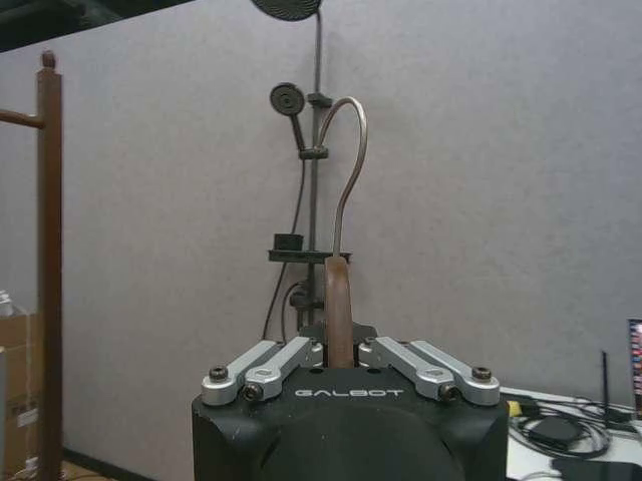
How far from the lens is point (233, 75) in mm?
1470

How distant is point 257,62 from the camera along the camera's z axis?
56.17 inches

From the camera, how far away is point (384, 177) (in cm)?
121.9

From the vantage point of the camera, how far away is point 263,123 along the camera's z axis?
141.2 centimetres

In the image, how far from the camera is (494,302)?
1.079 metres

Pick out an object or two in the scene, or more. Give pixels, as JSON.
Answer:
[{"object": "wooden hanger", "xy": [340, 302]}]

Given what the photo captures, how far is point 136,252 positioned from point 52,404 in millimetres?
1018

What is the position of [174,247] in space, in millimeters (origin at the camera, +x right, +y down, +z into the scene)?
(-667, 30, 1577)

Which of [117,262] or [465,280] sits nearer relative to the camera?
[465,280]

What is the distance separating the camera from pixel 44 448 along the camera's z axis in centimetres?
71.6

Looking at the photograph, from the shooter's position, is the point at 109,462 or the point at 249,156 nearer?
the point at 249,156

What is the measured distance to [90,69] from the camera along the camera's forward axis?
1800 millimetres

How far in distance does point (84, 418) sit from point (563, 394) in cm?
212.9

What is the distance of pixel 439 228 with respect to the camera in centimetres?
114.5

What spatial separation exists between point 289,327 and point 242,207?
0.524 metres

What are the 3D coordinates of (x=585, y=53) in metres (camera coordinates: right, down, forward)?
(0.771, -0.546, 1.002)

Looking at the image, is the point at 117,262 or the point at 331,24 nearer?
the point at 331,24

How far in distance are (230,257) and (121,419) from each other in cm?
102.6
